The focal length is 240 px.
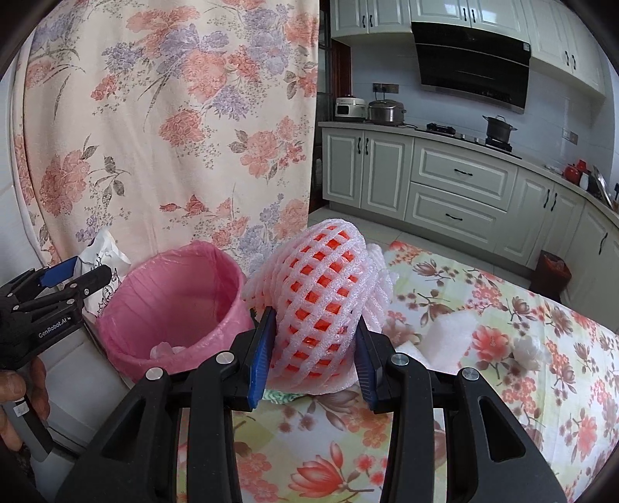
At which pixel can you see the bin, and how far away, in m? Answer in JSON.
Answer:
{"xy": [174, 306], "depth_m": 0.405}

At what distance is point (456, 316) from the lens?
22.7cm

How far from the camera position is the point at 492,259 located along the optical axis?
1.346 metres

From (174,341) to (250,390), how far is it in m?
0.450

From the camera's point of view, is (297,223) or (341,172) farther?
(341,172)

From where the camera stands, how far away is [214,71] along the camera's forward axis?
0.328 m

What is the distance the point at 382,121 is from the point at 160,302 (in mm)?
1777

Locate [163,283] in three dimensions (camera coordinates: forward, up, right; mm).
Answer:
(378, -51, -271)

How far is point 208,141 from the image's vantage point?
381mm

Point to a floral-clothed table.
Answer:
(524, 393)

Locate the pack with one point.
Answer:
[103,252]

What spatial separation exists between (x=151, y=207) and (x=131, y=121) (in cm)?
16.4

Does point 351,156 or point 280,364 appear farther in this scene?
point 351,156

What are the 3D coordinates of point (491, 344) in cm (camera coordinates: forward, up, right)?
(26.7, -13.5, 27.4)

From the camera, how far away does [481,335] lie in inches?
11.27

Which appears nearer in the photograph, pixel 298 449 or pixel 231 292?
pixel 298 449

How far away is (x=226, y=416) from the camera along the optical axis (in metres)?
0.053

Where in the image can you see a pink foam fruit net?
(321, 294)

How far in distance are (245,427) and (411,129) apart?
1.700m

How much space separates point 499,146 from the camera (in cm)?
112.5

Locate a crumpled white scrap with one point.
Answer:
(528, 352)

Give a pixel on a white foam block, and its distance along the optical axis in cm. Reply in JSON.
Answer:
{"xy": [453, 333], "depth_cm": 21.9}

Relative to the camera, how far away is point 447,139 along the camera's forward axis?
1.197 metres
